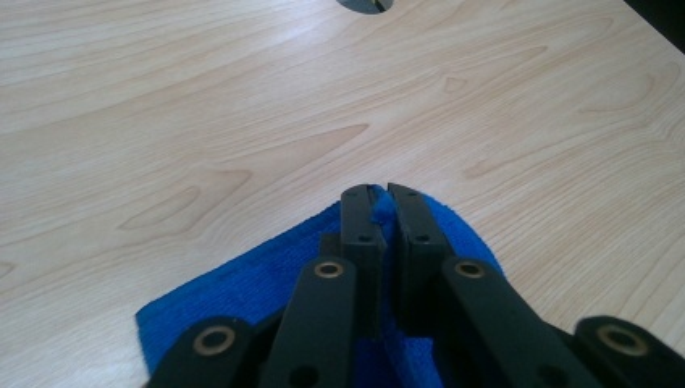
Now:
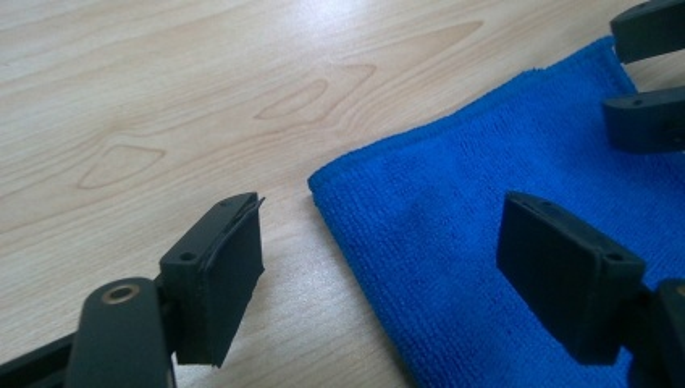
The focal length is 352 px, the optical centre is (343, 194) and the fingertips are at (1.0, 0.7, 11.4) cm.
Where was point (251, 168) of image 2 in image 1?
[104, 284]
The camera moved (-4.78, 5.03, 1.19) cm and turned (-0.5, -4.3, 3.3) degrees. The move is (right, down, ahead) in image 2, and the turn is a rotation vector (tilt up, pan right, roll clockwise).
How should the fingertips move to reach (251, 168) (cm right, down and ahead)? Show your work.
Match in image 1: (104, 284)
Lens distortion: small
Corrected for the turn = (104, 284) rotated by (0.5, 4.3, -3.3) degrees = (146, 289)
Parallax in y = 289 − 168 = 121 px
Pixels from centre = 289 − 194 = 95 px
Depth = (focal length × move down − pixels from centre × move ahead) ÷ parallax = (352 × 5.03 − 95 × 1.19) ÷ 121 = (1770.56 − 113.05) ÷ 121 = 1657.51 ÷ 121 = 13.7 cm
Right of the camera = (x − centre x) × depth ÷ focal length = (251 − 343) × 13.7 ÷ 352 = -3.6 cm
Down from the camera = (y − centre y) × depth ÷ focal length = (168 − 194) × 13.7 ÷ 352 = -1.0 cm
From the fingertips = (right, down, depth) − fingertips = (-3.6, -1.0, 13.7) − (1.0, 0.7, 11.4) = (-4.6, -1.7, 2.3) cm
Between the fingers? no
